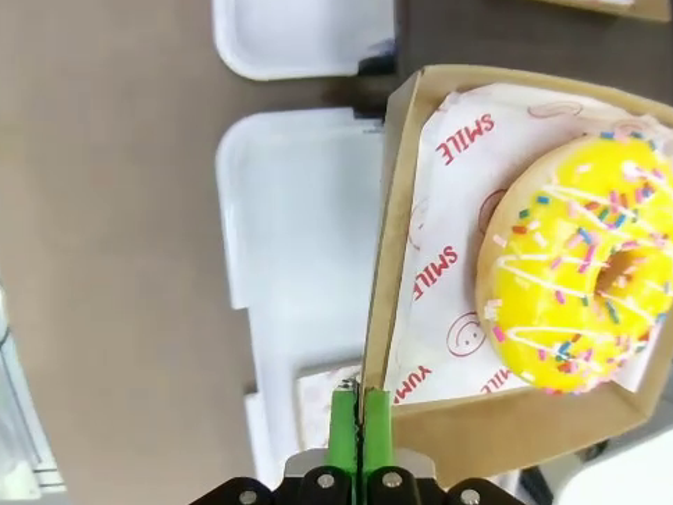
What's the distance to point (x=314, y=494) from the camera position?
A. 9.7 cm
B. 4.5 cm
A
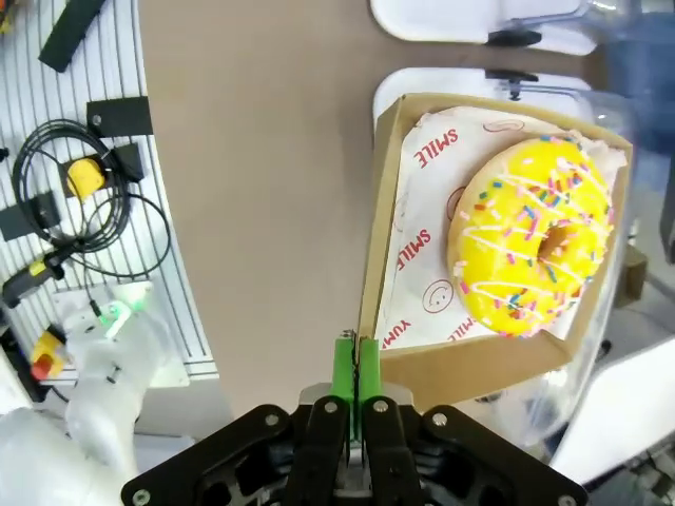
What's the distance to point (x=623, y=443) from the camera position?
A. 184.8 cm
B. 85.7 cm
B
